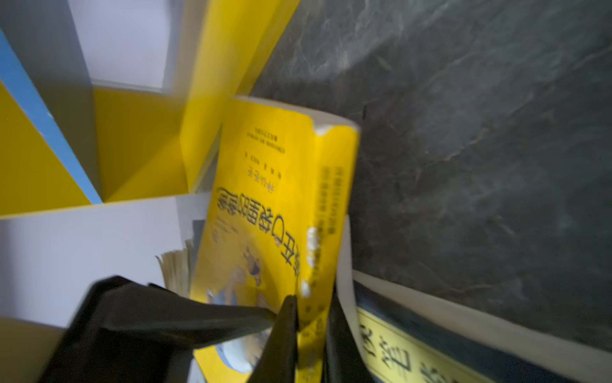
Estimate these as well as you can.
From where the picture was taken, the navy book at <397, 348> is about 87 mm away.
The depth gap between pixel <336, 194> and the farther pixel <371, 198> is 38 mm.
In this photo, of pixel <255, 249> and pixel <487, 63>, the one closer to the camera is pixel <487, 63>.
From where the picture was taken, the yellow book at <264, 183> is about 126 mm away.
The range from the camera to pixel <295, 24> is 136 mm.
The depth of pixel <265, 163> is 124 mm.
